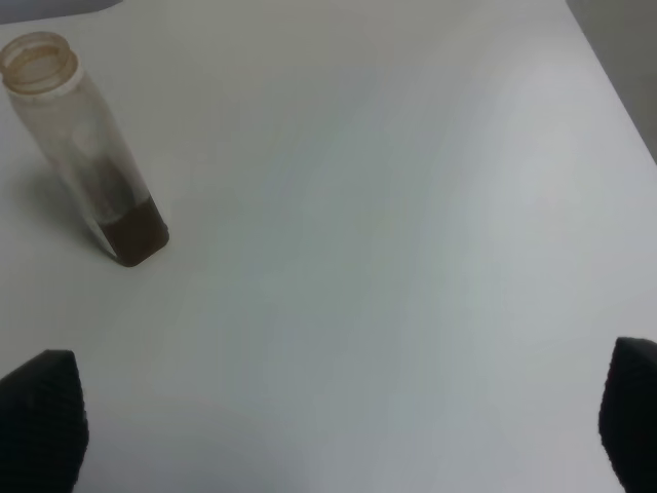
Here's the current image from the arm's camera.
How far do I shift left or right to line up with the bottle at column 63, row 108? Report lengths in cm.
=> left: 13.4
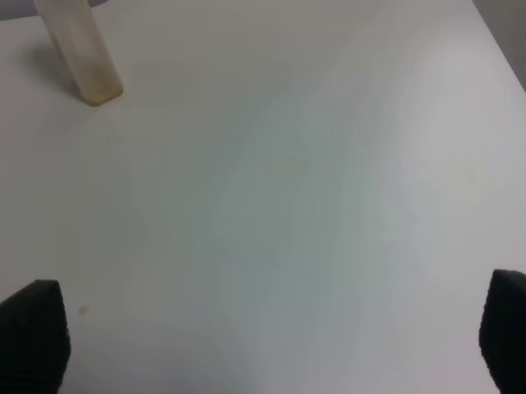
How far do I shift left or right to line up with the bottle at column 70, row 22? Report lengths in cm.
=> left: 17.1
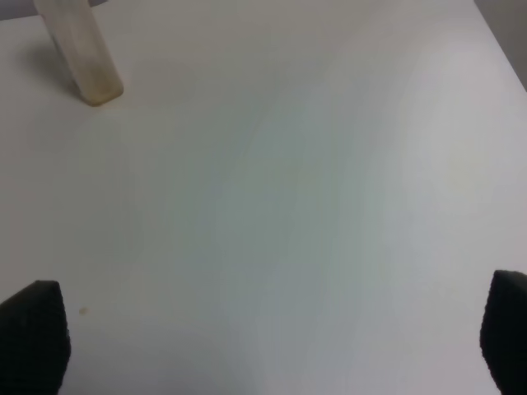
How far do I shift left or right to line up with the bottle at column 70, row 22? Report lengths in cm.
=> left: 17.1
